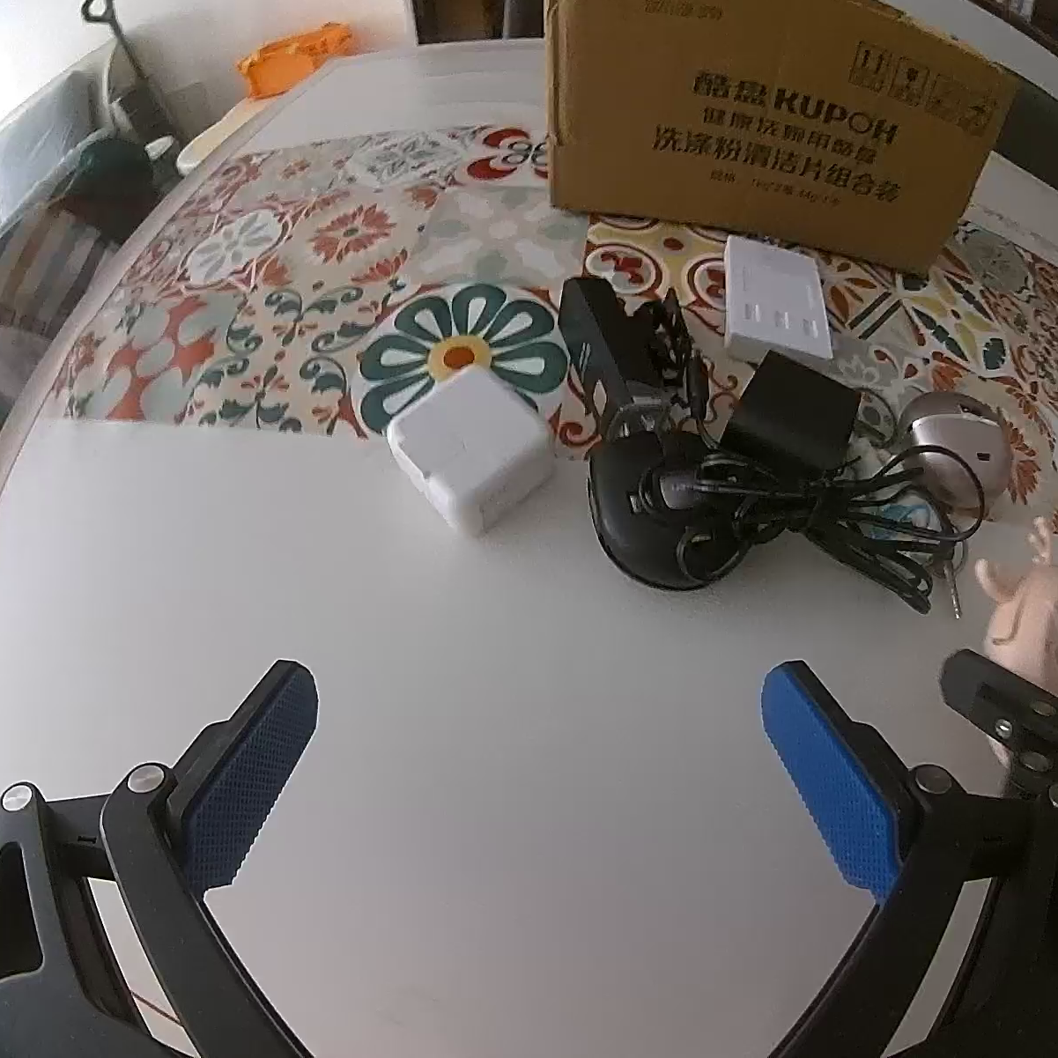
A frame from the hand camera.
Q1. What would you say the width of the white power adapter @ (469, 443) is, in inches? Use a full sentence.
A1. The span of the white power adapter @ (469, 443) from edge to edge is 1.7 inches.

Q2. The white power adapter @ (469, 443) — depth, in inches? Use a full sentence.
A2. In camera coordinates, the white power adapter @ (469, 443) has a depth of 6.7 inches.

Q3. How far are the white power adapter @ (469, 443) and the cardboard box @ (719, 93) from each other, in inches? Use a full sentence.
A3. Measured in 3D, the distance from the white power adapter @ (469, 443) to the cardboard box @ (719, 93) is 7.8 inches.

